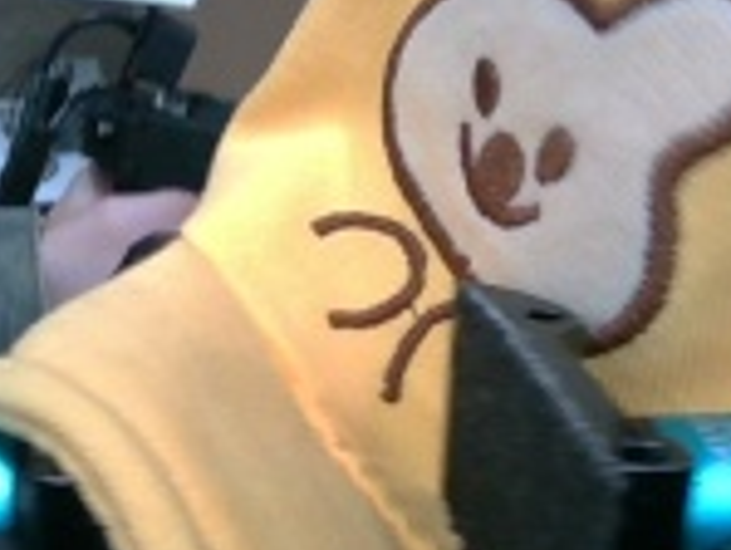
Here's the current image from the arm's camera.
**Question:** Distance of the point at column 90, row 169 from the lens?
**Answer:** Around 18.5 inches.

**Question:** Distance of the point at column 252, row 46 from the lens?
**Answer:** Around 75.5 inches.

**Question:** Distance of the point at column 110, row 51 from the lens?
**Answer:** Around 19.0 inches.

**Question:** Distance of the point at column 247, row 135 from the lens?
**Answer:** Around 7.0 inches.

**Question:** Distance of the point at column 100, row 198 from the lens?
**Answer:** Around 18.3 inches.

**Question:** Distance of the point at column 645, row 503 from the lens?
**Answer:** Around 3.4 inches.

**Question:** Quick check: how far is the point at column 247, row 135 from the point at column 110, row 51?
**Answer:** Around 12.9 inches.

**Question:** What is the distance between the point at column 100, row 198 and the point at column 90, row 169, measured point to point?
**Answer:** Around 0.6 inches.

